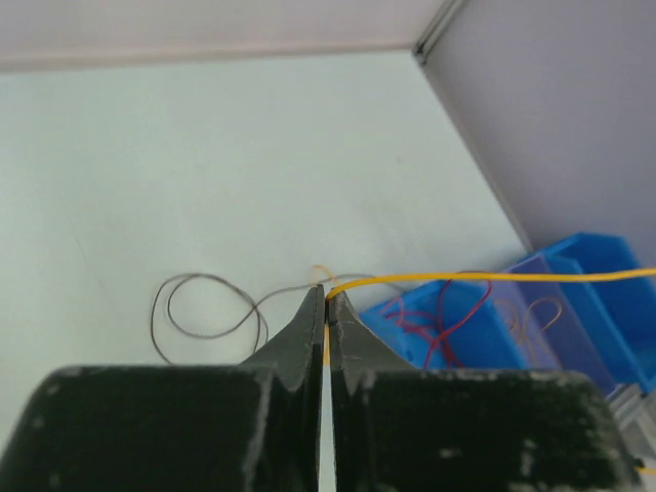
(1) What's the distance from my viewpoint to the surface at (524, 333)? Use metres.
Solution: 0.650 metres
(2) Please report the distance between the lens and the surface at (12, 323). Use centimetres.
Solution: 41.0 centimetres
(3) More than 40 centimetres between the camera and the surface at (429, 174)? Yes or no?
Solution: Yes
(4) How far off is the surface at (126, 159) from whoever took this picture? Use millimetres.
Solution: 521 millimetres
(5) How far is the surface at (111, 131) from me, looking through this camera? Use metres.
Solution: 0.528 metres
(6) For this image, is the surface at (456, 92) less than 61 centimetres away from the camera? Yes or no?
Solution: No
